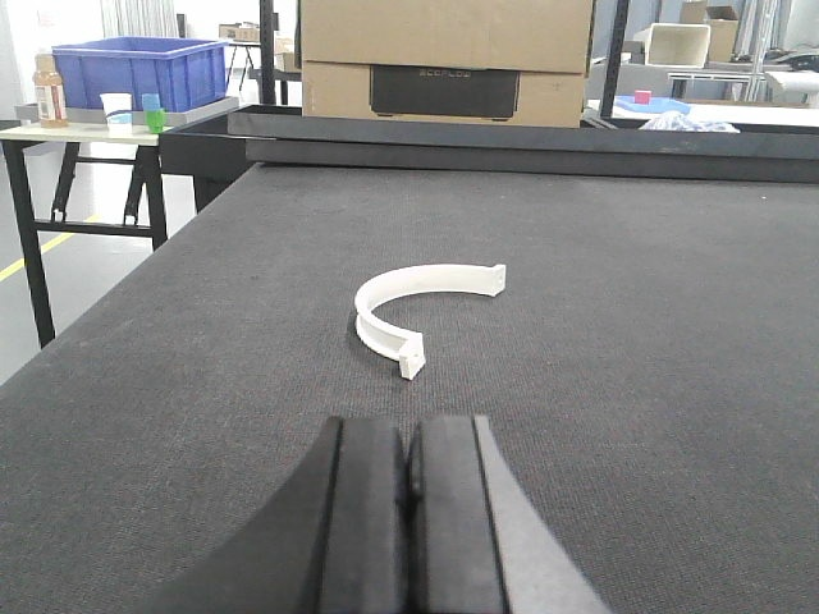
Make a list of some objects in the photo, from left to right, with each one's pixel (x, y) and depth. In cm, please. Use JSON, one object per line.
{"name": "clear bottle", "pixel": [50, 96], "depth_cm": 156.3}
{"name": "white cup", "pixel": [117, 106], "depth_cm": 156.0}
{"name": "blue plastic bin", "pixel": [186, 74], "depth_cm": 171.1}
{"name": "cardboard box", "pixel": [356, 91], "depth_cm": 105.5}
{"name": "white curved plastic piece", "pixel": [403, 346], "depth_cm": 43.9}
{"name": "cardboard box", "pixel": [553, 36], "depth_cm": 101.9}

